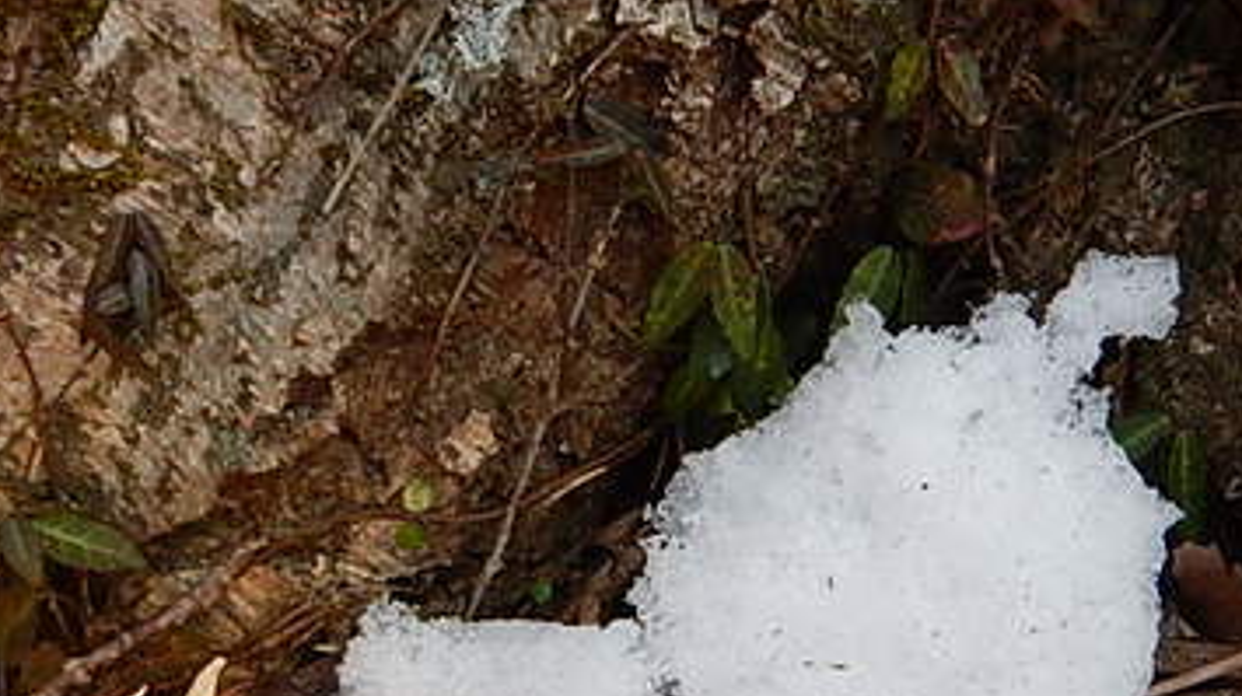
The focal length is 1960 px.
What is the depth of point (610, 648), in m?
0.309
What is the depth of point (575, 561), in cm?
32.6
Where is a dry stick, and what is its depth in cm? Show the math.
Location: (540, 424)
Opposite edges: (467, 617), (614, 211)
Span in pixels = sqrt((614 - 467)^2 + (617 - 211)^2) = 432 px
Real span: about 6.8 cm
Depth = focal length * real span / span in pixels = 1960 * 6.8 / 432 = 30.9 cm
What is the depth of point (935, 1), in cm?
29.8
